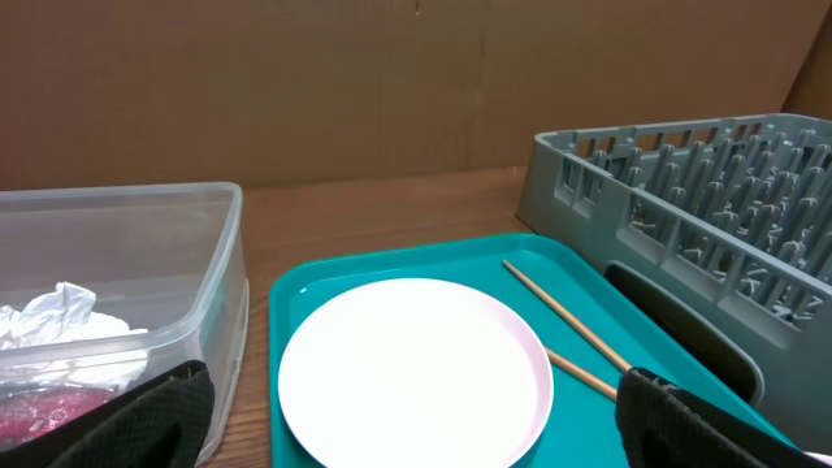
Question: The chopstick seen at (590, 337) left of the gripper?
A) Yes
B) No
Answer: B)

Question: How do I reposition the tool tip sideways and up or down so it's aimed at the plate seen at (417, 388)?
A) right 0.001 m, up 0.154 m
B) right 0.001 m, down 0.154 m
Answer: B)

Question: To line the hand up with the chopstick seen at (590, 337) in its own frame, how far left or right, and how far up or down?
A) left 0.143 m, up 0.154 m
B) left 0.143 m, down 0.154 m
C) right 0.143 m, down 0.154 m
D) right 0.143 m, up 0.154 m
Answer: C)

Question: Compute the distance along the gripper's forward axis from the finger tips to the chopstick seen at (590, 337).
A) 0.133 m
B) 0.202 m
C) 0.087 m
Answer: B)

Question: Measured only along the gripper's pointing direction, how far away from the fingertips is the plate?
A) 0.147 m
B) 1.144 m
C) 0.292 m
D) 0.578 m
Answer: A)

